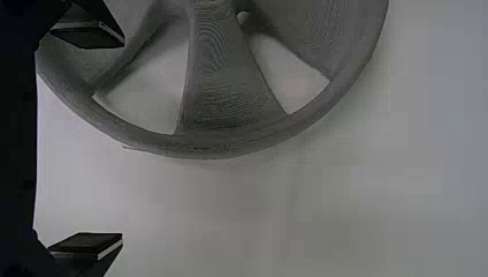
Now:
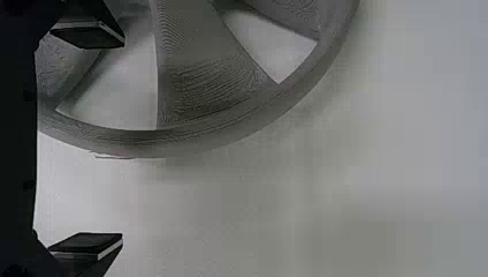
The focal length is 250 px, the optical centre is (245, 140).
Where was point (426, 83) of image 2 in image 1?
[416, 133]
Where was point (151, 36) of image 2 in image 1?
[185, 43]
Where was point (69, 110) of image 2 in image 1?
[103, 98]
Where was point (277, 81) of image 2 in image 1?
[286, 111]
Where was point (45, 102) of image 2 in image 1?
[83, 89]
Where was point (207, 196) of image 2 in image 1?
[207, 195]
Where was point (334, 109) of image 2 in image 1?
[330, 140]
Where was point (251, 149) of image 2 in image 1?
[252, 162]
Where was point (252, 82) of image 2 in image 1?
[264, 108]
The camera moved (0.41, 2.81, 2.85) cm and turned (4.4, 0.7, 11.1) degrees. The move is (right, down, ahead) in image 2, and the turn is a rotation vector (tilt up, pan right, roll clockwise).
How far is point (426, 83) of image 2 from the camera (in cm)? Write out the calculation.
In image 1: (416, 133)
Lens distortion: small
Corrected for the turn = (416, 133) rotated by (-4.4, -0.7, -11.1) degrees = (408, 120)
Shift in y = 120 - 83 = 37 px
Pixels from centre = 120 - 140 = -20 px
Depth = (focal length × move down - pixels from centre × move ahead) / shift = (250 × 2.81 - (-20) × 2.85) / 37 = (702.5 - (-57)) / 37 = 759.5 / 37 = 20.5 cm
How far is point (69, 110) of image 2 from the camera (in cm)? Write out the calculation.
In image 1: (103, 98)
Lens distortion: small
Corrected for the turn = (103, 98) rotated by (-4.4, -0.7, -11.1) degrees = (96, 146)
Shift in y = 146 - 110 = 36 px
Pixels from centre = 146 - 140 = 6 px
Depth = (focal length × move down - pixels from centre × move ahead) / shift = (250 × 2.81 - 6 × 2.85) / 36 = (702.5 - 17.1) / 36 = 685.4 / 36 = 19.0 cm
